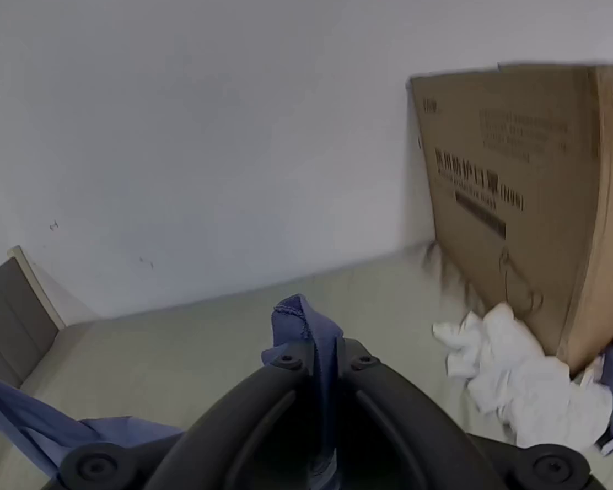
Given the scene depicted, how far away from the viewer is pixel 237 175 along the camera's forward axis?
33.25 inches

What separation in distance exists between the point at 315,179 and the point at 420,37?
1.633ft

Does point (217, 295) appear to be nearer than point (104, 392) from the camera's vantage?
No

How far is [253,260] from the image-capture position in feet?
3.148

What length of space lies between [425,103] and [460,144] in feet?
0.595

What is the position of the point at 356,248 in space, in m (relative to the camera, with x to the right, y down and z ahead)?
(0.152, 0.013, 0.951)

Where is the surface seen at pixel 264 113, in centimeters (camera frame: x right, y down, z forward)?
(-11.3, -34.4, 77.2)

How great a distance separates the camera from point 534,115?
31.4 centimetres

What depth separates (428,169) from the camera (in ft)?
2.711

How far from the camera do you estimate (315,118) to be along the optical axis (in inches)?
30.74

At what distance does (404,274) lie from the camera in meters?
0.816

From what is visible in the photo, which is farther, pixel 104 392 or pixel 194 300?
pixel 194 300

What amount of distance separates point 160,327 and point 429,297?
0.782 m

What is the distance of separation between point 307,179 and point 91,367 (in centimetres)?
87.1

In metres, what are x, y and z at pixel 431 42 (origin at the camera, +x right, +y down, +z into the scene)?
(0.336, -0.545, 0.683)

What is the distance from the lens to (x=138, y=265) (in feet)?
3.175

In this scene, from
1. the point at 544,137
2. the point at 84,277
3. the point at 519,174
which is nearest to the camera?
the point at 544,137

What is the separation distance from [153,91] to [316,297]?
2.383 feet

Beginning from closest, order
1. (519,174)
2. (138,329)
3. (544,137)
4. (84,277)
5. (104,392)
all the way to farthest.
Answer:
(544,137) → (519,174) → (104,392) → (138,329) → (84,277)

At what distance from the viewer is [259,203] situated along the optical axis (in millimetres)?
881

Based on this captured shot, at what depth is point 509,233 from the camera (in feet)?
1.551

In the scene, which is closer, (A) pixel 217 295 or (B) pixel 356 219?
(B) pixel 356 219

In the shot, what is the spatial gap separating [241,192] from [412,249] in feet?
1.754
